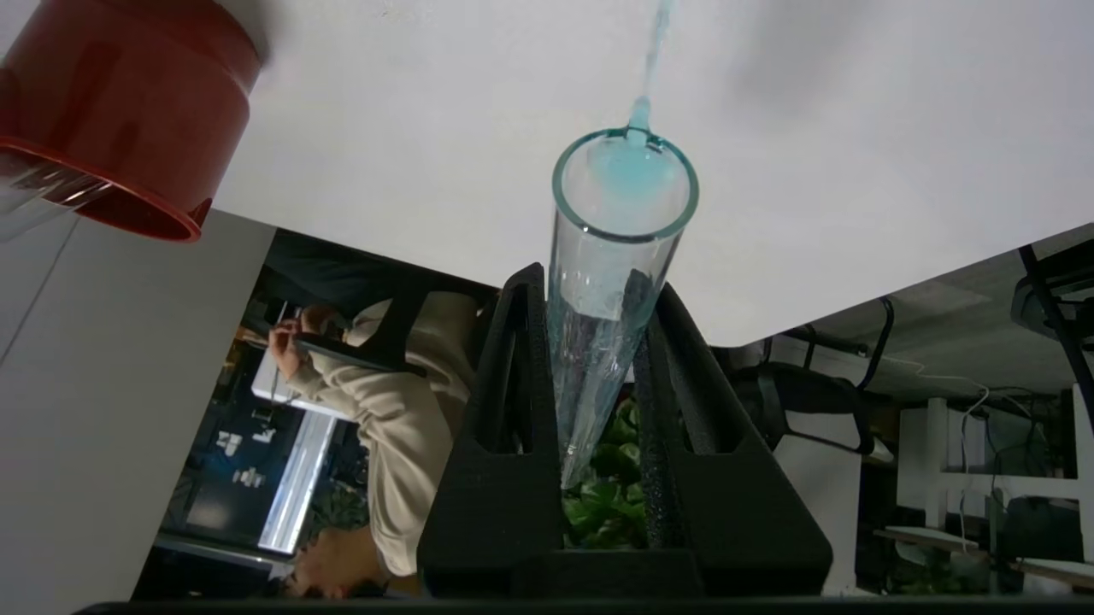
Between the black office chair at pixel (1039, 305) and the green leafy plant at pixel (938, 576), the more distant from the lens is the green leafy plant.
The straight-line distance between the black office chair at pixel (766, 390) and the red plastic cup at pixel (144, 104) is one thousand eight hundred twenty-three millimetres.
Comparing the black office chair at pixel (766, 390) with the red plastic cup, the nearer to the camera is the red plastic cup.
